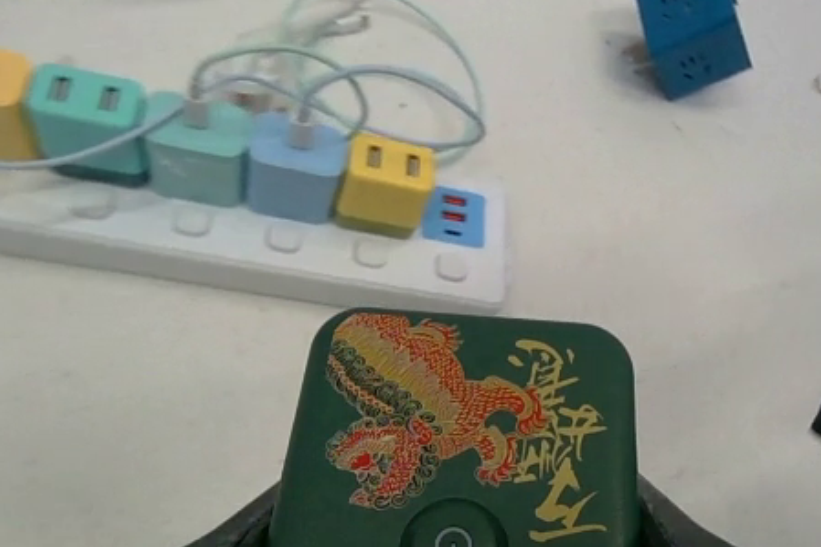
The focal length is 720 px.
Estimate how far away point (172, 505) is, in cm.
31.1
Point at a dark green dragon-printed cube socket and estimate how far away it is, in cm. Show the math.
Pixel: (454, 529)
Endpoints: (280, 491), (637, 515)
Size in pixels = √((637 − 280)² + (515 − 491)²) = 358 px
True size ≈ 5.4 cm
Distance from the camera = focal length × true size / size in pixels = 720 × 5.4 / 358 = 10.9 cm
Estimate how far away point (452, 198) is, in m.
0.383
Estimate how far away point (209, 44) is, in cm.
40.1
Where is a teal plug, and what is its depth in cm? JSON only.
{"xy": [81, 108], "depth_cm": 28.4}
